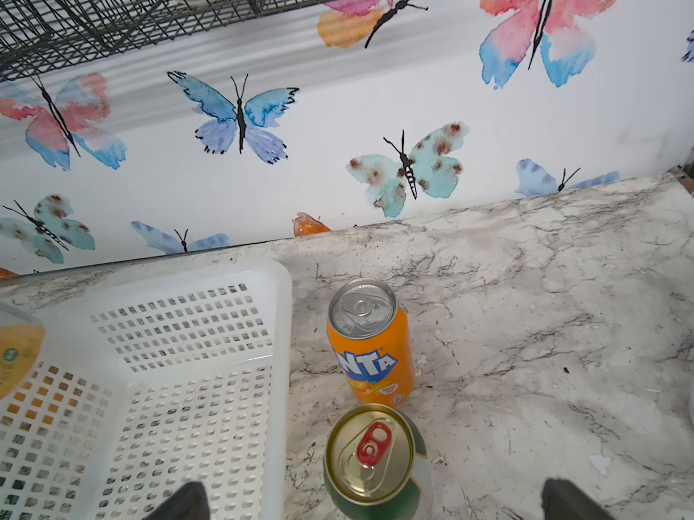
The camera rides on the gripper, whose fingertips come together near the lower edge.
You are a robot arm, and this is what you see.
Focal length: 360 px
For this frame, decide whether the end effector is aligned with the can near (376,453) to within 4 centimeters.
nope

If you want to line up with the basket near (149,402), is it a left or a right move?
left

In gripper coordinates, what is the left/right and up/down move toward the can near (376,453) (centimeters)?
right: 0.5 centimeters; down: 8.0 centimeters

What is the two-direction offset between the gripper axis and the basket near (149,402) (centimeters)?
left: 23.8 centimeters; down: 17.6 centimeters

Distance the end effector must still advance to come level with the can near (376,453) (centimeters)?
8.8 centimeters

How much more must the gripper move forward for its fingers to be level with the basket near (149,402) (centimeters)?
23.6 centimeters

